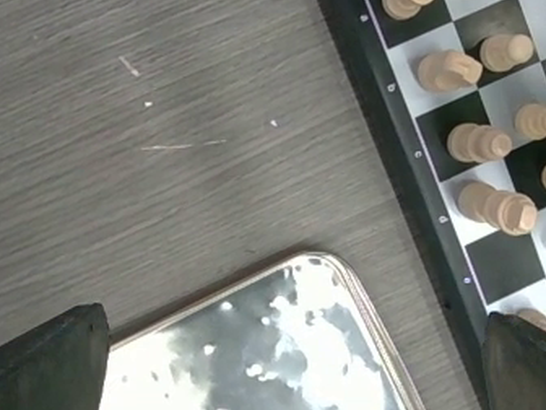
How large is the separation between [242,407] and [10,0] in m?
0.21

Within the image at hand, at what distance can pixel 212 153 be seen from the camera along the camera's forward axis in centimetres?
31.9

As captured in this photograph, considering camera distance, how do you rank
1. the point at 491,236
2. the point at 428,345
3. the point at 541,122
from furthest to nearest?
the point at 428,345
the point at 491,236
the point at 541,122

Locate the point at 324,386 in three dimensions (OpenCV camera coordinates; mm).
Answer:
(25, 88, 335)

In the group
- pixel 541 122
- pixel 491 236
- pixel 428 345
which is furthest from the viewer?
pixel 428 345

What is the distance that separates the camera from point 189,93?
0.32 meters

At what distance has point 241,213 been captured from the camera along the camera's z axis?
0.32 meters

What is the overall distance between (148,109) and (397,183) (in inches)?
4.61

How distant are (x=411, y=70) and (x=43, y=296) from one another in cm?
19.3

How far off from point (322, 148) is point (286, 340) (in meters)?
0.09

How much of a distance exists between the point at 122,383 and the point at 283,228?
103 millimetres

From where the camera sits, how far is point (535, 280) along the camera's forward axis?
325 mm

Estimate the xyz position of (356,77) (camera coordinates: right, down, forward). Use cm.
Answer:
(3.8, -5.7, 31.6)

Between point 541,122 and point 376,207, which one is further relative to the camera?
point 376,207

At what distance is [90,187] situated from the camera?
1.036 ft

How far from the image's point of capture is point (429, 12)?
1.001 ft

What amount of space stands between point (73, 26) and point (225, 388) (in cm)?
17.5

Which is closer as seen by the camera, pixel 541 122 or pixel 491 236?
pixel 541 122

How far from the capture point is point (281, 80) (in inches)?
12.54

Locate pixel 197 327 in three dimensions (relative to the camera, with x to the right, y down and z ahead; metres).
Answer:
(-0.035, 0.057, 0.325)

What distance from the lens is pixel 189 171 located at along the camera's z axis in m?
0.32

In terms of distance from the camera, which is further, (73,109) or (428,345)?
(428,345)

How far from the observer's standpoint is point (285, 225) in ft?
1.07
